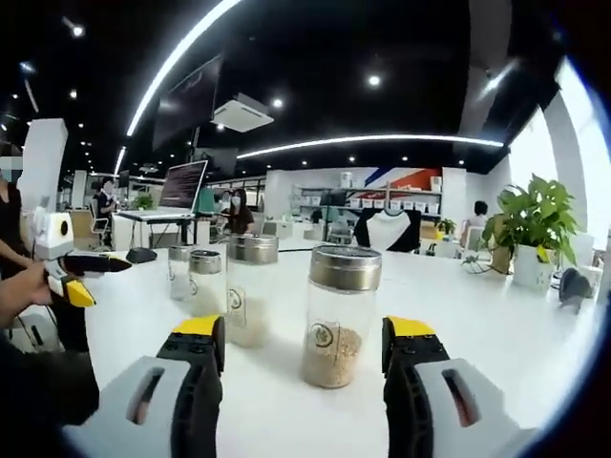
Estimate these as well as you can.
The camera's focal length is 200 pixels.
(1) What depth does the camera see the metal lid @ x=251, y=248 at, in inches? Number only.
Solution: 7
(2) Does the metal lid @ x=251, y=248 stretch wider than 2 inches? True or false?
Solution: false
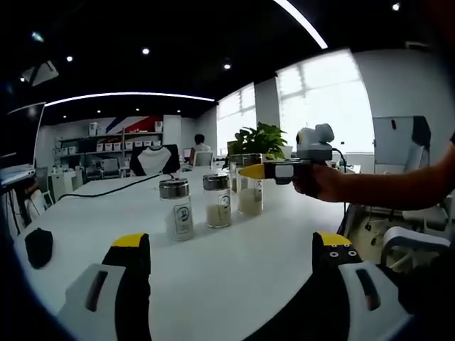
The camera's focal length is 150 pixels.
(3) What depth does the camera see the seasoning bottle @ x=217, y=188 at, in inches? Number only.
Solution: 9
(4) Does the seasoning bottle @ x=217, y=188 stretch wider than 0.7 inches? True or false?
Solution: true
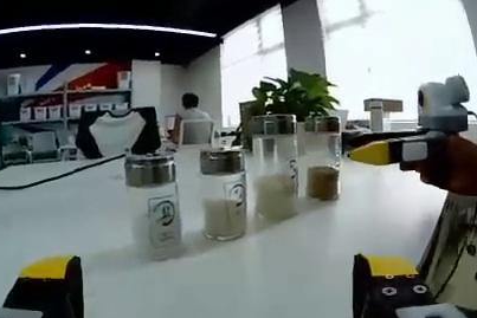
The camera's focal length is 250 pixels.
(5) What depth does the camera see the seasoning bottle @ x=220, y=166 at, in inches? Number only.
Solution: 9
